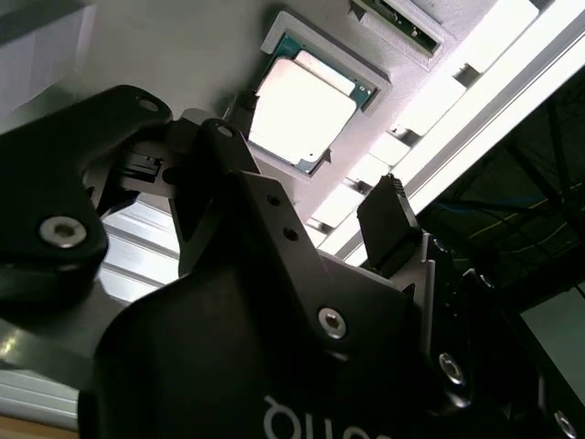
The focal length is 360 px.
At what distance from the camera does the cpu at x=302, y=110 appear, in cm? 16.5 centimetres.
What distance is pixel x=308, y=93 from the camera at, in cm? 16.0 centimetres.
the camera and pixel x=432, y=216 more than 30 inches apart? Yes.
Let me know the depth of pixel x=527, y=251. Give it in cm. 139.6 centimetres.
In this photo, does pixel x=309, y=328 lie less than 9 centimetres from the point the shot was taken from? Yes.
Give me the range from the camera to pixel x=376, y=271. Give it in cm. 13.5 centimetres.
